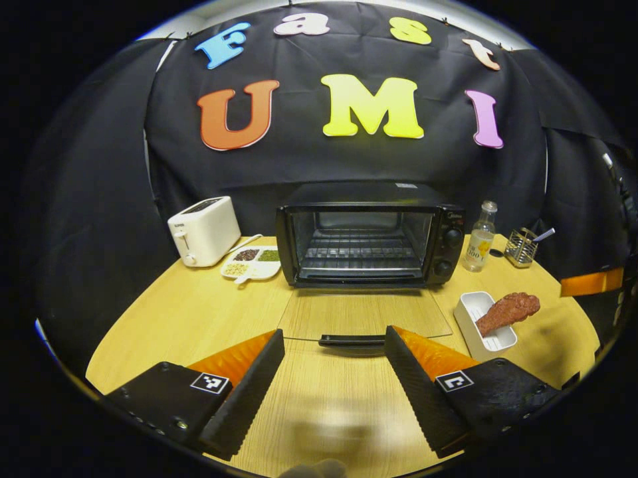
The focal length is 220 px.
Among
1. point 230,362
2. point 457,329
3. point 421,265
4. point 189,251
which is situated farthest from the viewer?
point 189,251

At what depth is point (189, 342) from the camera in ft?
0.91

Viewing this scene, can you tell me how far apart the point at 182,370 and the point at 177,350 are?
0.30 metres

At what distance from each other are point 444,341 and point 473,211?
620 millimetres

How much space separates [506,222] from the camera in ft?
2.06

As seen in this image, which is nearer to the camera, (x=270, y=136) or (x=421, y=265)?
(x=421, y=265)

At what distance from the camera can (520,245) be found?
0.38 meters

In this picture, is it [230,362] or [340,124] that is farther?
[340,124]

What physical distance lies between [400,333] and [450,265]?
27.7cm

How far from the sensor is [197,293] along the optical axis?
0.41 meters

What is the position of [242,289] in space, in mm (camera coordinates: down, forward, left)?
(122, 430, 167)

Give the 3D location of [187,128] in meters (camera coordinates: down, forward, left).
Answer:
(-0.457, 0.562, 0.491)

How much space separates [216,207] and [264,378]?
21.51 inches

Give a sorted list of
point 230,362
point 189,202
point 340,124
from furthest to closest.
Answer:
1. point 189,202
2. point 340,124
3. point 230,362

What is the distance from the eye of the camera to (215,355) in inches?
3.76

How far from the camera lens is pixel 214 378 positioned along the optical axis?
0.07m

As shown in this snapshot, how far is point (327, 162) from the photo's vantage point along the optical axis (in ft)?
2.08

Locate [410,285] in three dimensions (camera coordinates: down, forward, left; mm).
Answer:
(101, 368, -173)

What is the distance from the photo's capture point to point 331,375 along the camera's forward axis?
232mm

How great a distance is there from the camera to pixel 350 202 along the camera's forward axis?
0.33 meters

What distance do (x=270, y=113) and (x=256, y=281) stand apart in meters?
0.59

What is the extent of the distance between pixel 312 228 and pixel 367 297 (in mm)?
250

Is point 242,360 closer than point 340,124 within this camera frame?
Yes
